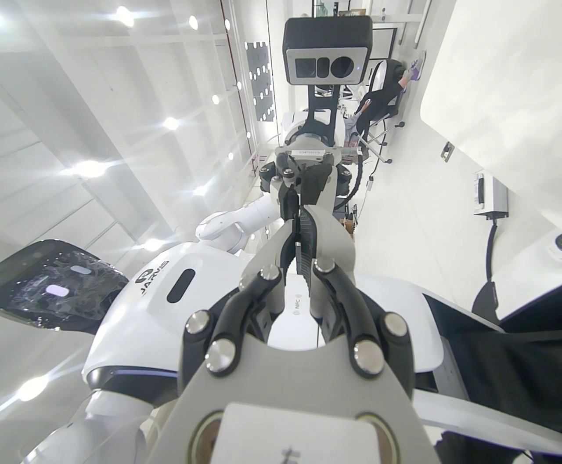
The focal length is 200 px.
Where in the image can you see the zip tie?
(298, 255)

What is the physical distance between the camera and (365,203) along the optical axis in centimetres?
398.9

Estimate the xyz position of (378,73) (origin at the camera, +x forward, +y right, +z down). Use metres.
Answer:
(2.473, 1.017, -1.813)

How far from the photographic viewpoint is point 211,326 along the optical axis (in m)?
0.070

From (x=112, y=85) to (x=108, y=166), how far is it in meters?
1.529

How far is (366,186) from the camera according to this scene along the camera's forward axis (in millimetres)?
3932

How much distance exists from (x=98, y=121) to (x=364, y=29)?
5.309 meters

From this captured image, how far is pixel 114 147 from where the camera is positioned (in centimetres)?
386.5

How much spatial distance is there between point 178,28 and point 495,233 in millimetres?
7231

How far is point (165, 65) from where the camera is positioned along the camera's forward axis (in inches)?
180.21

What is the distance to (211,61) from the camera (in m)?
5.689

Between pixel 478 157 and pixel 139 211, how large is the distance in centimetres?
562.1

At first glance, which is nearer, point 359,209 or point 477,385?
point 477,385

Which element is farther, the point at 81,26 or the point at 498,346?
the point at 81,26

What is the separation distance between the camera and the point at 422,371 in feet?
0.994

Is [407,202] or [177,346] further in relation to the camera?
[407,202]

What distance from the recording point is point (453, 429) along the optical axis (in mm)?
316

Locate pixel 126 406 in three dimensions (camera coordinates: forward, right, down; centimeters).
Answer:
(31.9, -28.1, 31.0)
